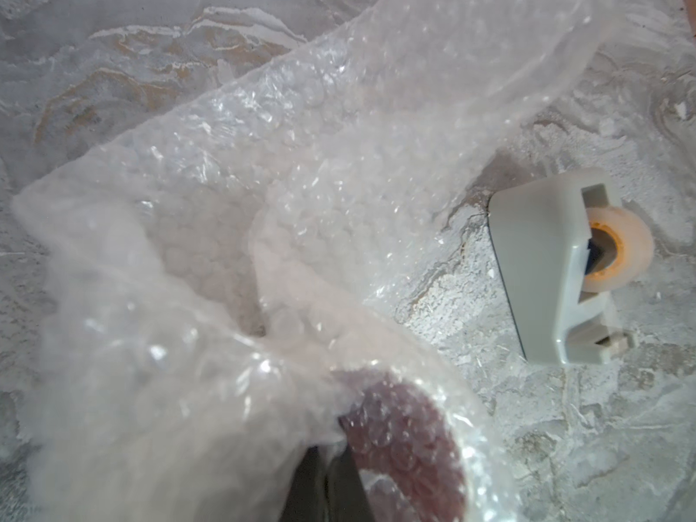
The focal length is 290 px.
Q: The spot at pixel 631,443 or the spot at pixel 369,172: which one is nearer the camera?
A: the spot at pixel 369,172
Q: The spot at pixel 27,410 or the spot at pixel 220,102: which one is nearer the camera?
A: the spot at pixel 27,410
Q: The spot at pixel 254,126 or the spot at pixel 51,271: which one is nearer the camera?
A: the spot at pixel 51,271
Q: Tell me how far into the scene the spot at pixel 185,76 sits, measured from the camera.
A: 146 mm
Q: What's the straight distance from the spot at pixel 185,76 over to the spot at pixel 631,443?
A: 402 mm
